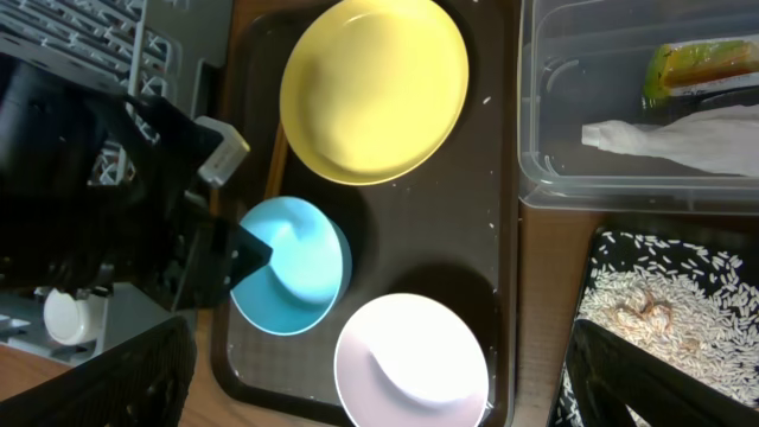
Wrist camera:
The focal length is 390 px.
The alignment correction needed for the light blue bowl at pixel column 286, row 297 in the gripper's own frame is 9.0 centimetres to the left and 16.2 centimetres down.
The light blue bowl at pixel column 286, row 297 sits 30.1 centimetres from the gripper's fingertips.
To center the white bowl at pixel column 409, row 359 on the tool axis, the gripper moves 2.7 centimetres to the right and 17.6 centimetres down.
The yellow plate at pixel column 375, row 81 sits 31.5 centimetres from the gripper's fingertips.
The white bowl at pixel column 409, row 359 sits 24.7 centimetres from the gripper's fingertips.
